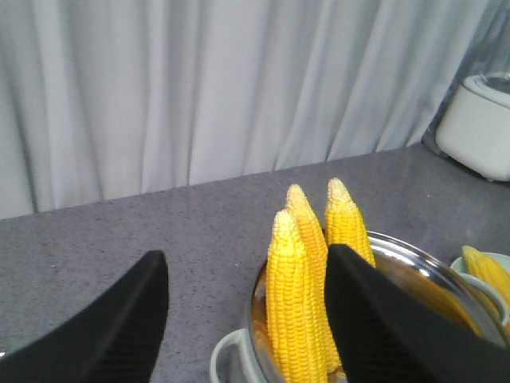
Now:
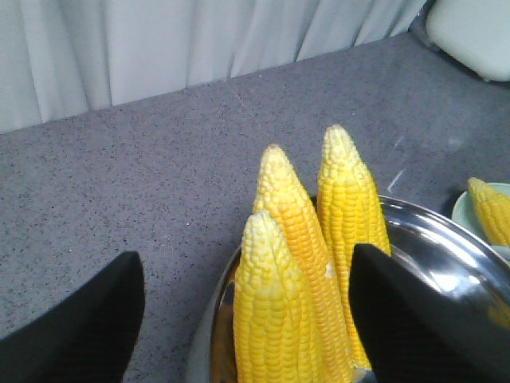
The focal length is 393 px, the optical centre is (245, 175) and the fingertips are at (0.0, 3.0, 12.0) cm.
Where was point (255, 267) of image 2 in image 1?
[279, 239]
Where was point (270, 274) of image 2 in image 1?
[287, 243]
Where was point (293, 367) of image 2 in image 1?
[300, 304]
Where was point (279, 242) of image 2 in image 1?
[293, 226]
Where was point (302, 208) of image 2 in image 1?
[311, 220]
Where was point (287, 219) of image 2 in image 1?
[301, 225]
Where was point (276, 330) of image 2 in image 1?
[290, 276]
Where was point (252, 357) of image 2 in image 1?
[275, 296]
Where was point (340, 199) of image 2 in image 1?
[337, 222]
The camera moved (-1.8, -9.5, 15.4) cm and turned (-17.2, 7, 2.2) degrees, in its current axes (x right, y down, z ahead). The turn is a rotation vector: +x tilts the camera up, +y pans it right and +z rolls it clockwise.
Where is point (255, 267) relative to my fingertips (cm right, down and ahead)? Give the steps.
Same point in image 1: (279, 239)
Lens distortion: small
Without the rotation = (279, 239) rotated by (17.2, -7, -2.2) degrees = (231, 120)
Disparity in y = 120 − 267 = -147 px
Pixels from centre = 120 − 175 = -55 px
Depth = (focal length × move down − pixels from centre × move ahead) / disparity = (393 × (-9.5) − (-55) × 15.4) / (-147) = (-3733.5 − (-847)) / (-147) = -2886.5 / (-147) = 19.6 cm
Right of the camera = (x − centre x) × depth / focal length = (255 − 245) × 19.6 / 393 = 0.5 cm
Down from the camera = (y − centre y) × depth / focal length = (267 − 175) × 19.6 / 393 = 4.6 cm
Offset = (right, down, depth) − fingertips = (0.5, 4.6, 19.6) − (0.0, 3.0, 12.0) = (0.5, 1.6, 7.6) cm
Between the fingers? no
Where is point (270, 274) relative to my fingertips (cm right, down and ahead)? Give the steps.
Same point in image 1: (287, 243)
Lens distortion: small
Without the rotation = (287, 243) rotated by (17.2, -7, -2.2) degrees = (239, 123)
Disparity in y = 123 − 274 = -151 px
Pixels from centre = 123 − 175 = -52 px
Depth = (focal length × move down − pixels from centre × move ahead) / disparity = (393 × (-9.5) − (-52) × 15.4) / (-151) = (-3733.5 − (-800.8)) / (-151) = -2932.7 / (-151) = 19.4 cm
Right of the camera = (x − centre x) × depth / focal length = (270 − 245) × 19.4 / 393 = 1.2 cm
Down from the camera = (y − centre y) × depth / focal length = (274 − 175) × 19.4 / 393 = 4.9 cm
Offset = (right, down, depth) − fingertips = (1.2, 4.9, 19.4) − (0.0, 3.0, 12.0) = (1.2, 1.9, 7.4) cm
Between the fingers? no
